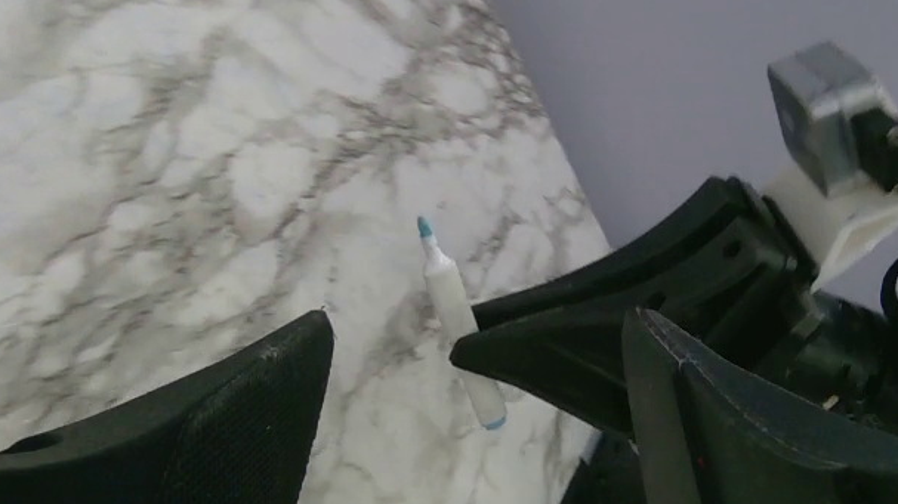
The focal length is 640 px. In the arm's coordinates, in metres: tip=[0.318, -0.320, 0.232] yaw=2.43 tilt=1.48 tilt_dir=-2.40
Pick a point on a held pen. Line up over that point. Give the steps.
Held pen: at (456, 309)
Where the gripper would land: (74, 457)
Gap right in the image ≈ 0.065 m
Gap up in the image ≈ 0.047 m
Image right, in the arm's axes = (cos(yaw), sin(yaw)) = (cos(2.43), sin(2.43)) = (-0.757, 0.653)
Image up, in the arm's axes = (-sin(yaw), cos(yaw)) = (-0.653, -0.757)
Move = gap right × image right + gap up × image up = 0.065 × (-0.757, 0.653) + 0.047 × (-0.653, -0.757) = (-0.080, 0.007) m
New position = tip + move = (0.318, -0.320) + (-0.080, 0.007) = (0.238, -0.313) m
Length of the move = √((-0.080)² + 0.007²) = 0.080 m
Lined up already (within 0.02 m)? 0.080 ≥ 0.02, so no
